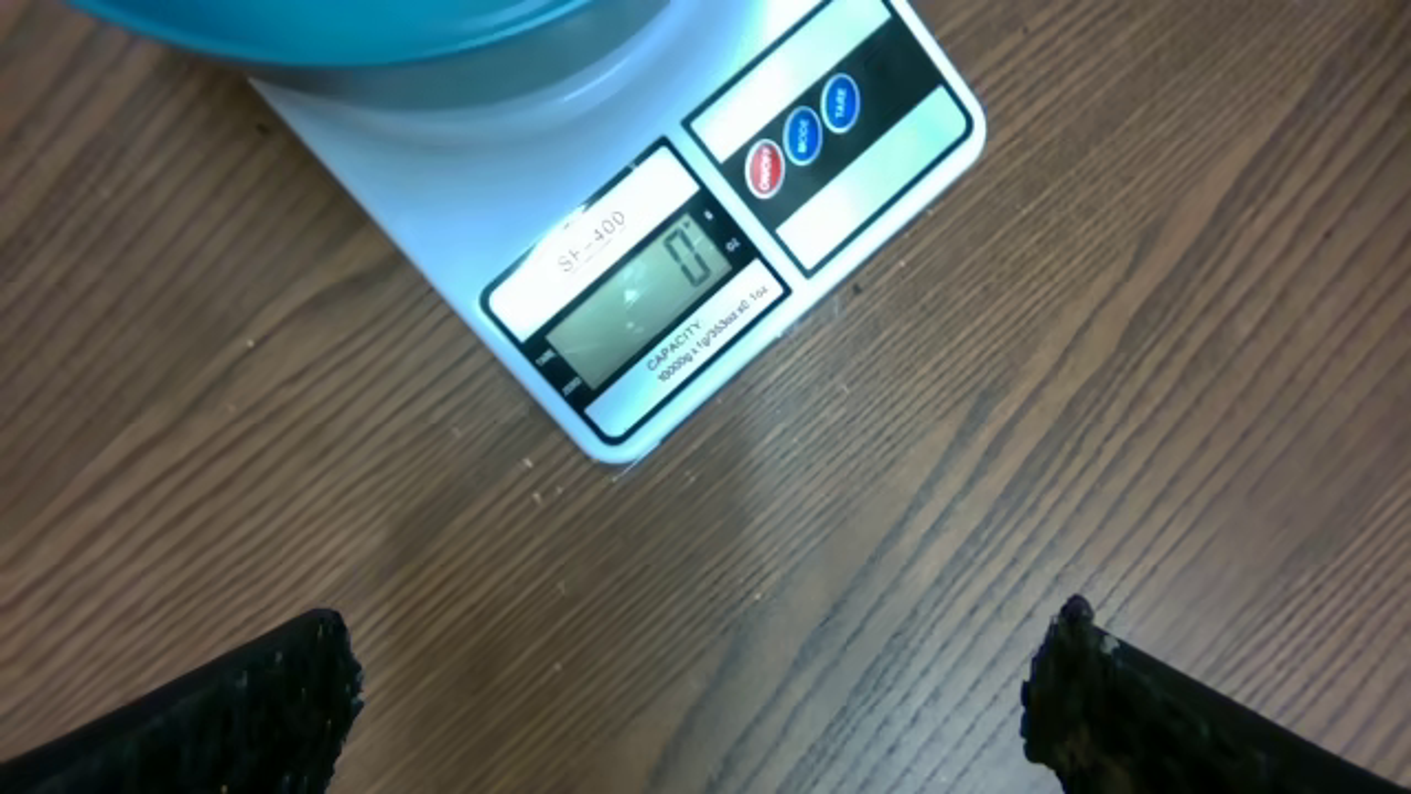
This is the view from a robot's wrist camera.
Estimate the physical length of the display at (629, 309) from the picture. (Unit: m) 0.051
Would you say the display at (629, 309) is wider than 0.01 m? Yes.
